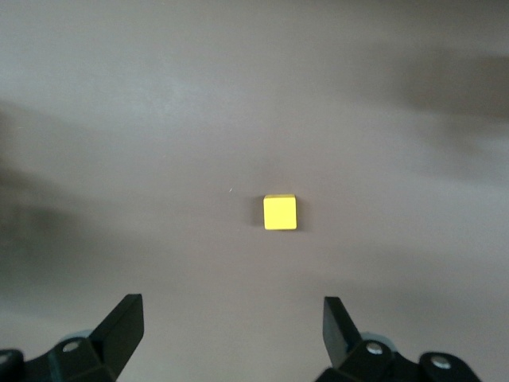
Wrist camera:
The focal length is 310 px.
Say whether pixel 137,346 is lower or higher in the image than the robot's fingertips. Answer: lower
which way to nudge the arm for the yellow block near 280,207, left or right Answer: right
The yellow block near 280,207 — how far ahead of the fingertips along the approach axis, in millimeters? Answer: 318 mm
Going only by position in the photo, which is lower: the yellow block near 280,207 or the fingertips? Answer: the fingertips
